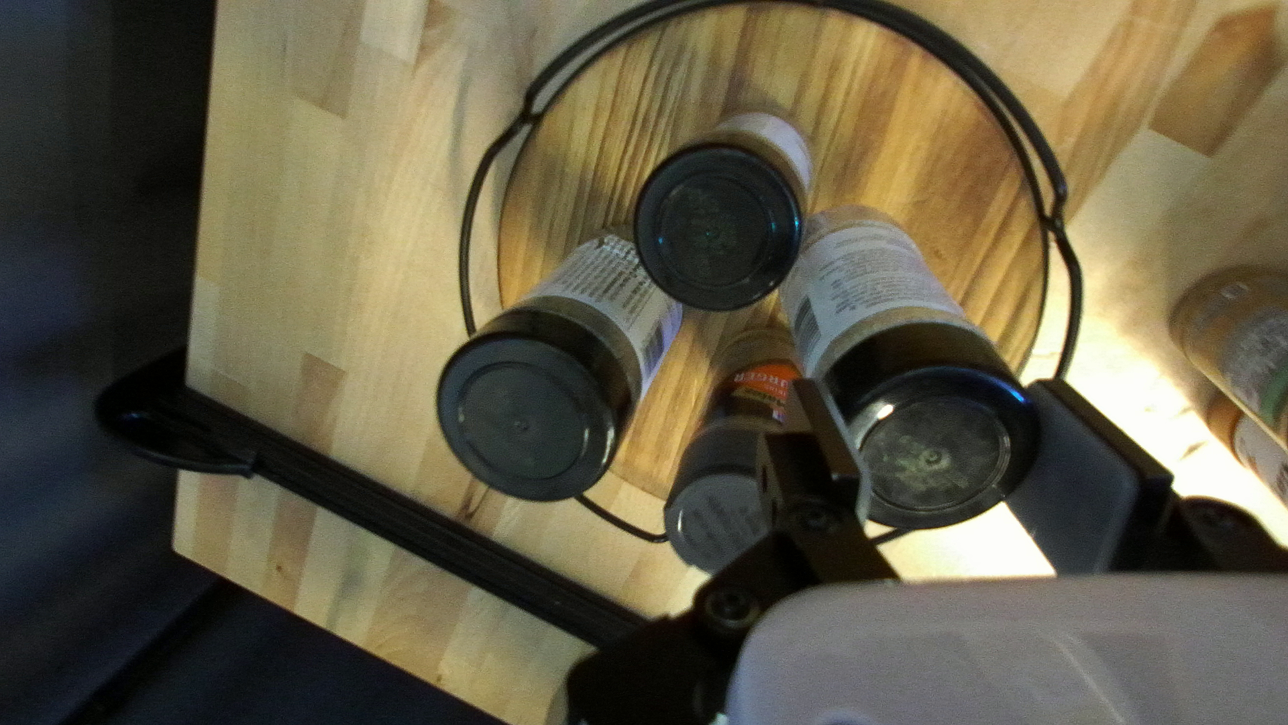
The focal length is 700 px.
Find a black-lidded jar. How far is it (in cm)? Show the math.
Pixel: (722, 195)
Edges: (640, 195), (802, 222)
Apparent size = sqrt((802 - 640)**2 + (222 - 195)**2) = 164 px
Actual size ~ 4.2 cm
Distance = focal length * actual size / apparent size = 700 * 4.2 / 164 = 17.9 cm
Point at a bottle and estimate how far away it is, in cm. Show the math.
Pixel: (543, 383)
Edges: (510, 309), (619, 440)
Apparent size = sqrt((619 - 510)**2 + (440 - 309)**2) = 170 px
Actual size ~ 4.9 cm
Distance = focal length * actual size / apparent size = 700 * 4.9 / 170 = 20.2 cm
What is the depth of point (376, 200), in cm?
35.2
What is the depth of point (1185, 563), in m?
0.103
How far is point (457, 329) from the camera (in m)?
0.373
